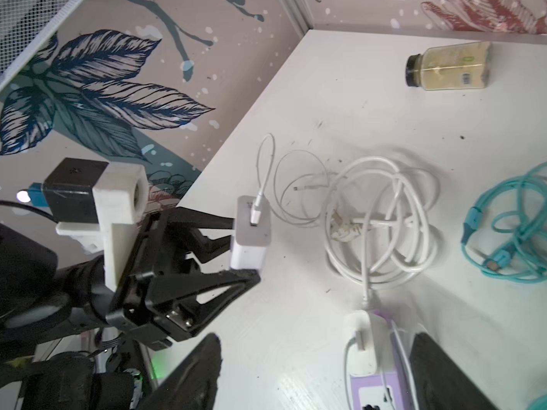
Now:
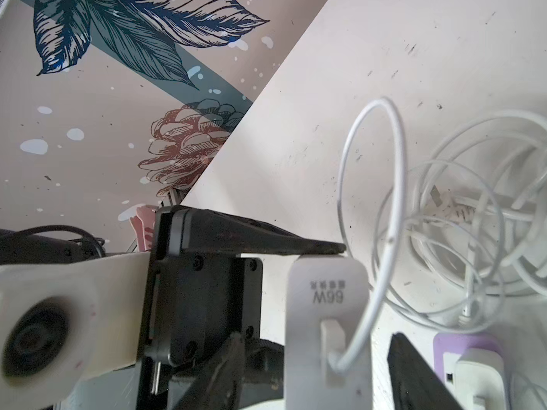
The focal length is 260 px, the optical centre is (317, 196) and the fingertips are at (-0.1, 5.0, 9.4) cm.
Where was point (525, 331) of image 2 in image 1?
[404, 304]
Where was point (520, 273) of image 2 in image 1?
[395, 261]
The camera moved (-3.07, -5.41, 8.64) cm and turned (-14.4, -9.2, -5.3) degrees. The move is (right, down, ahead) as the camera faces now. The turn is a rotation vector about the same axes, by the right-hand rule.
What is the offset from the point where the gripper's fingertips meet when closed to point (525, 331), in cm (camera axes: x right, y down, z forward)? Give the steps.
Match in image 1: (404, 304)
Lens distortion: small
Without the rotation = (404, 304) rotated by (14.4, 9.2, 5.3) degrees = (437, 247)
Disparity in x = 437 − 525 = -88 px
Pixels from centre = 437 − 317 = 120 px
Depth = (focal length × move right − pixels from centre × move ahead) ÷ disparity = (260 × (-3.07) − 120 × 8.64) ÷ (-88) = (-798.2 − 1036.8) ÷ (-88) = -1835 ÷ (-88) = 20.9 cm
Right of the camera ≈ 16.8 cm
Down from the camera ≈ 10.1 cm
From the fingertips = (right, down, depth) − fingertips = (16.8, 10.1, 20.9) − (-0.1, 5.0, 9.4) = (16.9, 5.1, 11.5) cm
If I closed now, would that point be between the fingertips? no
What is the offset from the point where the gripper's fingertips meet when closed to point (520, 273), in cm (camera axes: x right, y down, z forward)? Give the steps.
Match in image 1: (395, 261)
Lens distortion: small
Without the rotation = (395, 261) rotated by (14.4, 9.2, 5.3) degrees = (436, 205)
Disparity in x = 436 − 520 = -84 px
Pixels from centre = 436 − 317 = 119 px
Depth = (focal length × move right − pixels from centre × move ahead) ÷ disparity = (260 × (-3.07) − 119 × 8.64) ÷ (-84) = (-798.2 − 1028.16) ÷ (-84) = -1826.36 ÷ (-84) = 21.7 cm
Right of the camera ≈ 17.0 cm
Down from the camera ≈ 6.0 cm
From the fingertips = (right, down, depth) − fingertips = (17.0, 6.0, 21.7) − (-0.1, 5.0, 9.4) = (17.1, 1.0, 12.3) cm
If I closed now, would that point be between the fingertips? no
